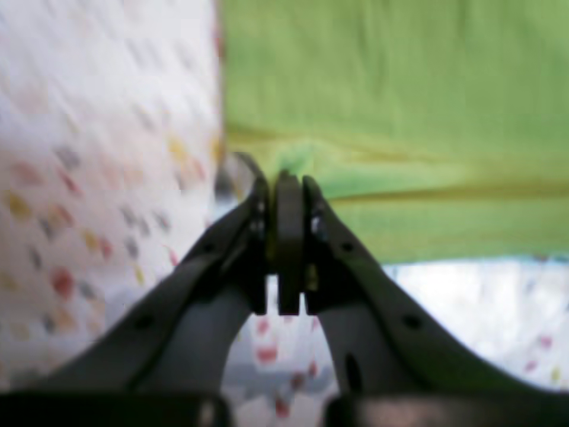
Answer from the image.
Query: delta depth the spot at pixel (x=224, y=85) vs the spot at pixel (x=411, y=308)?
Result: 0.130 m
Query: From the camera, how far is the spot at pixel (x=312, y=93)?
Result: 0.194 m
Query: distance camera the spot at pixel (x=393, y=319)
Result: 0.062 m
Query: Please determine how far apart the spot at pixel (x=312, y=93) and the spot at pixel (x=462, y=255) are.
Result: 0.139 m
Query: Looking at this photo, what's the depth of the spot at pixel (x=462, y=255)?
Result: 0.208 m
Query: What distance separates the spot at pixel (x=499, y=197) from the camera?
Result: 0.201 m
